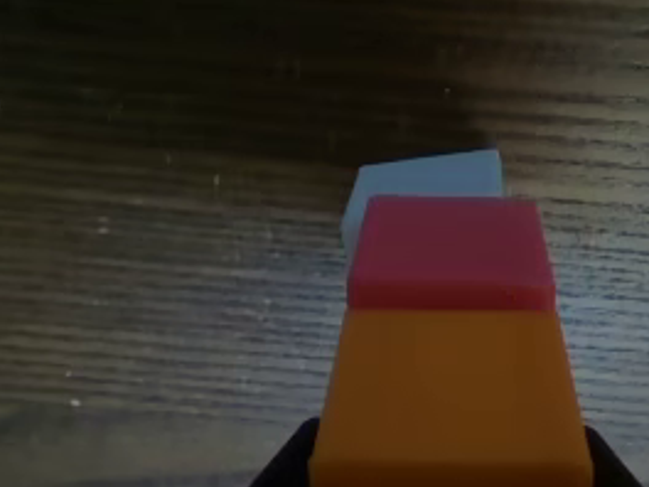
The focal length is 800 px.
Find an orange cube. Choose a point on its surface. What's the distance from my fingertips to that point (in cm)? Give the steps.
Where the fingertips would meet: at (441, 474), depth ≈ 9.6 cm
Orange cube: at (448, 463), depth ≈ 7.2 cm
Forward = object depth − fingertip depth = 7.2 − 9.6 = -2.4 cm
Right of the fingertips ≈ 0.1 cm
Down from the fingertips ≈ -1.0 cm
Straight-line distance = √(forward² + right² + down²) = √((-2.4)² + 0.1² + (-1.0)²) = 2.6 cm
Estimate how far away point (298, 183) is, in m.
0.150
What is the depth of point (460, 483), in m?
0.073
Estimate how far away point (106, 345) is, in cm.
16.3
